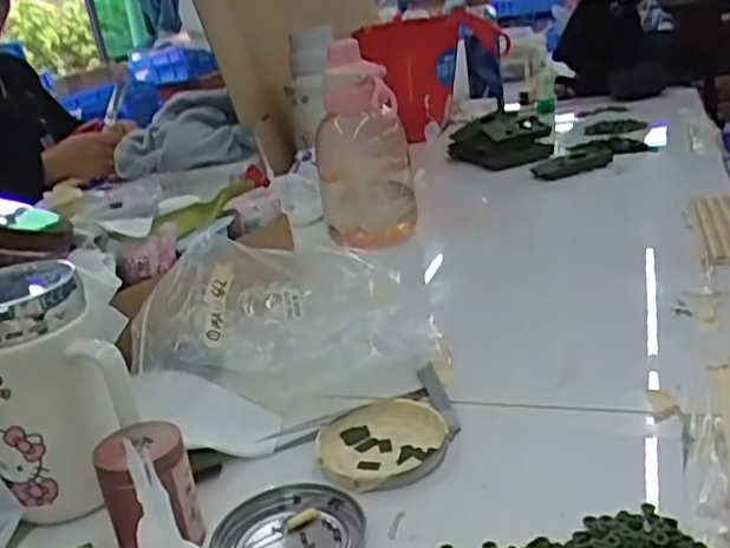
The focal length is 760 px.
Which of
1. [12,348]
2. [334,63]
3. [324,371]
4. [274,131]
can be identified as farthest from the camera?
[274,131]

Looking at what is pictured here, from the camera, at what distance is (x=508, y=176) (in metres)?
1.094

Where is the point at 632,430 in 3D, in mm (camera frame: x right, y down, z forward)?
(161, 94, 455)

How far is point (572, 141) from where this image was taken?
1172 mm

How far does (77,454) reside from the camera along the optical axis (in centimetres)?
42.2

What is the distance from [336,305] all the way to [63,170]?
98.5cm

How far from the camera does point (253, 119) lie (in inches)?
40.12

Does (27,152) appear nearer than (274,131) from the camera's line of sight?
No

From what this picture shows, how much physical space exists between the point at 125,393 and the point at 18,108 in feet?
4.212

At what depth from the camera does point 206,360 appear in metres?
0.507

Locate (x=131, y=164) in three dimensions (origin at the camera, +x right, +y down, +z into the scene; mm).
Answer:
(-306, -143, 994)

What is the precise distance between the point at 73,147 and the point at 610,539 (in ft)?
4.083

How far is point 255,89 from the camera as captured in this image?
1027 mm

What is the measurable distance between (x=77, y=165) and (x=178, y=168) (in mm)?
437

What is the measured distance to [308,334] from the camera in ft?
1.826

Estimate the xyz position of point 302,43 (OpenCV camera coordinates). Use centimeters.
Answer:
(-9.0, -33.4, 109.6)

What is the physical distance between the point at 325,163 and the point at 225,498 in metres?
0.477

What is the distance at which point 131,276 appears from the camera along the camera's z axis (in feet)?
1.951

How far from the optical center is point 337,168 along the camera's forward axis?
33.32 inches

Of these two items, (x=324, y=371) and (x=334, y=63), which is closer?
(x=324, y=371)

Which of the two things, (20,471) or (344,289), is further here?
(344,289)

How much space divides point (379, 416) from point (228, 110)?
2.131ft

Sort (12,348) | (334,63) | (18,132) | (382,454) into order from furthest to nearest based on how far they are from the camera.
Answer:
(18,132) > (334,63) > (382,454) > (12,348)
